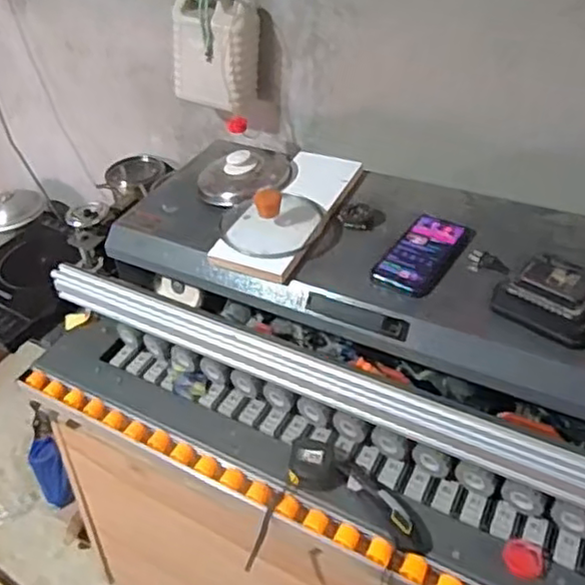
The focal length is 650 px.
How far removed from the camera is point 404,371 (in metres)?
1.106

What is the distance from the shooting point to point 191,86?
1.345m

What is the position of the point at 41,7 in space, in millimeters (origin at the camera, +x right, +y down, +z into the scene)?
(-647, -735, 1562)

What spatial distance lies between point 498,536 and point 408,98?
76.2 centimetres

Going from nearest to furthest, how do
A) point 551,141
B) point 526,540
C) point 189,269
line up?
point 526,540, point 189,269, point 551,141

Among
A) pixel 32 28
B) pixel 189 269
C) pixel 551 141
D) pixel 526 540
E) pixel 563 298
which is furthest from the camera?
pixel 32 28

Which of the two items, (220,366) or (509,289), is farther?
(220,366)

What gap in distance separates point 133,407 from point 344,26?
805 millimetres

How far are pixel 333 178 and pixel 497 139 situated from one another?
1.101ft

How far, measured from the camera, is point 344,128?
53.44 inches

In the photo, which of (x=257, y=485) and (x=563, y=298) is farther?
(x=257, y=485)

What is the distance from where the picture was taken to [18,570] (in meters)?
1.635

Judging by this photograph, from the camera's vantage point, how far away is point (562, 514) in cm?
86.6

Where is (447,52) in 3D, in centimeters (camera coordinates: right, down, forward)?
(28.1, -44.1, 115.5)

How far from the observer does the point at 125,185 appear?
164.3 cm

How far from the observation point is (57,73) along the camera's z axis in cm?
167.2

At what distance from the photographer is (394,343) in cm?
88.7

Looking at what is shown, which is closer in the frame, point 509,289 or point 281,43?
point 509,289

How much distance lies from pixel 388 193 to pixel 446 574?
576 mm

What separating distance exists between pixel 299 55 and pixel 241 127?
0.194m

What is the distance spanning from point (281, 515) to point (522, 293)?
432 millimetres

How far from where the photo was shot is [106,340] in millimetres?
1184

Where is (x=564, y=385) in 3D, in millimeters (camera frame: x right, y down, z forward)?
(324, 105, 824)
